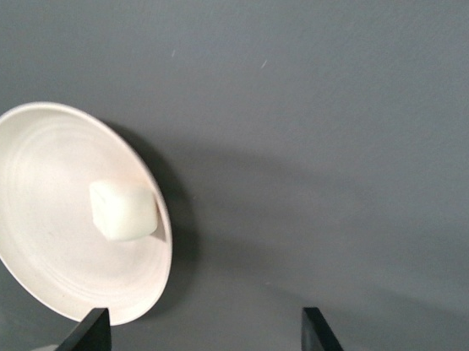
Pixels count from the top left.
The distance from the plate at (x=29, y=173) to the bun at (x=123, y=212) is 11.9 centimeters.
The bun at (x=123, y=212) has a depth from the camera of 24.2 centimeters.
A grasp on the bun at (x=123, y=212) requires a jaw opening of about 5.1 centimeters.
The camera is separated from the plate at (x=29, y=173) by 29.4 centimeters.
